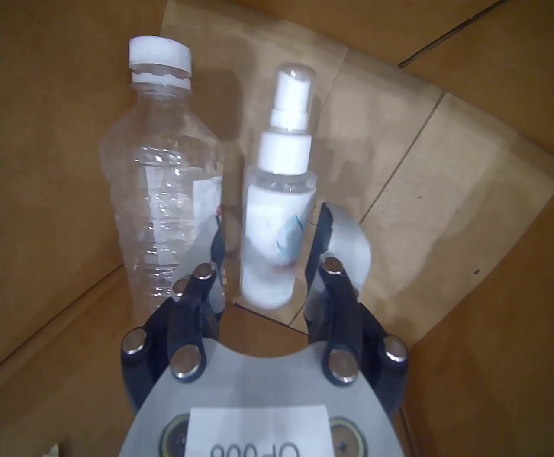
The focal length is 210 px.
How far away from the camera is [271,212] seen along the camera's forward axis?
103mm

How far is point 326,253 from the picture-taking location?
9.4 centimetres

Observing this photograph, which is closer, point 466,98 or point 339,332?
point 339,332

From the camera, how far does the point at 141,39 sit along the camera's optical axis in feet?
0.290

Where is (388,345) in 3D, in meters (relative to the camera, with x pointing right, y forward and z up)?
(0.039, 0.065, -0.040)

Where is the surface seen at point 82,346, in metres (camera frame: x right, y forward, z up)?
(-0.119, 0.125, -0.080)

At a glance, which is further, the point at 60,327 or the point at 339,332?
the point at 60,327

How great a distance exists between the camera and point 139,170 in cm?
10.4

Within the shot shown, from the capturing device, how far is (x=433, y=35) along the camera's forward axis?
76mm

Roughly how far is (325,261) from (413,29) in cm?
10.5

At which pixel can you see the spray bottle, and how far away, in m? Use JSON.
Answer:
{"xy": [279, 225], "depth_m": 0.106}

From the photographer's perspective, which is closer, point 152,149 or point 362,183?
point 152,149

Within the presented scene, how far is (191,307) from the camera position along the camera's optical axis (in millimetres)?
73

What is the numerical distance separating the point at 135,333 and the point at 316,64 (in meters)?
0.155

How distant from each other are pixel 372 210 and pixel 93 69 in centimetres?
18.0

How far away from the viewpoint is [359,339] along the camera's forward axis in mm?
63

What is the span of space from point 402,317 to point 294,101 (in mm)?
195

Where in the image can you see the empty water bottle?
(160, 195)

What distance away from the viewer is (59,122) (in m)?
0.090
